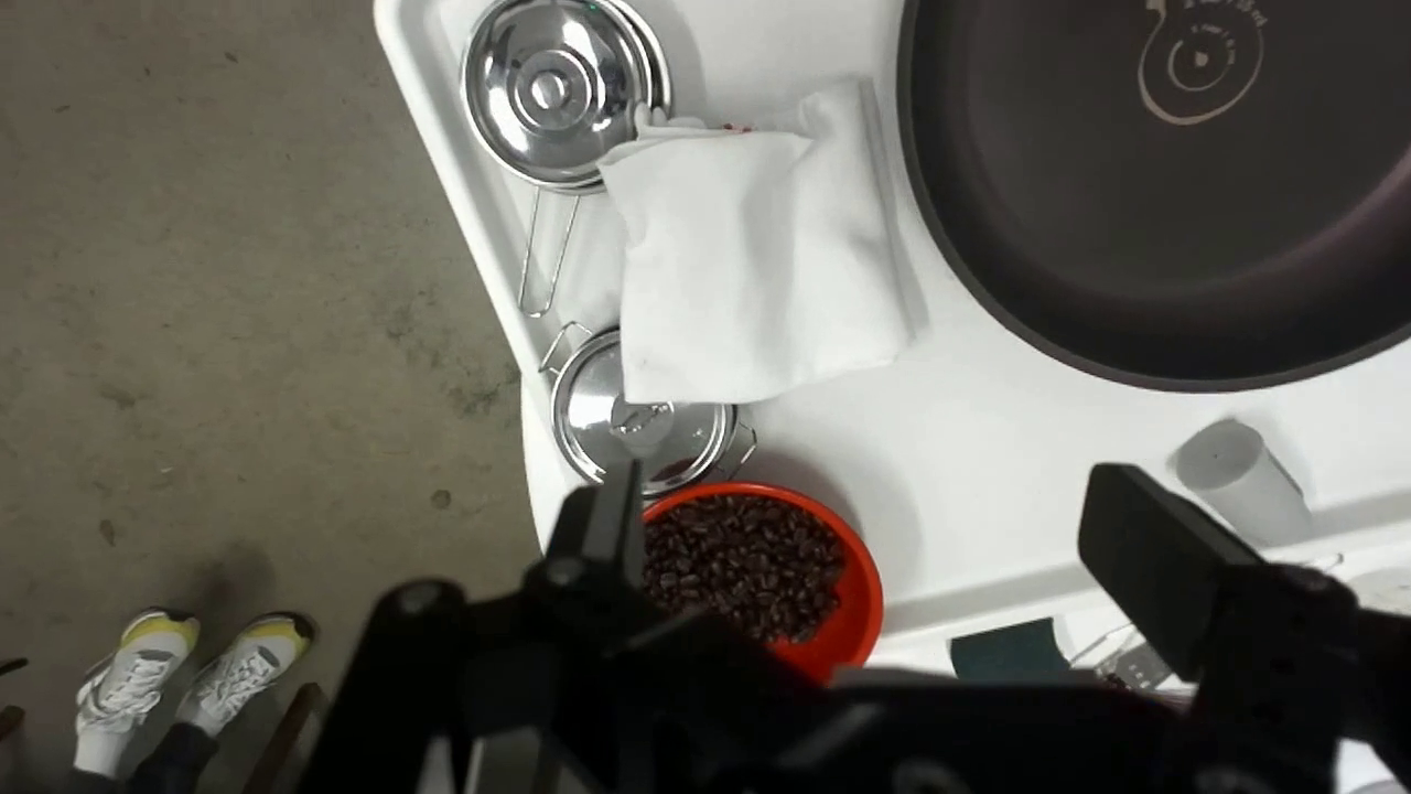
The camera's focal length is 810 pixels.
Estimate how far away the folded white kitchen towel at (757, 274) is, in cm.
42.0
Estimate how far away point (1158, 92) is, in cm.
40.3
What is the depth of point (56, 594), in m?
1.54
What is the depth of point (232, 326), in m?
1.32
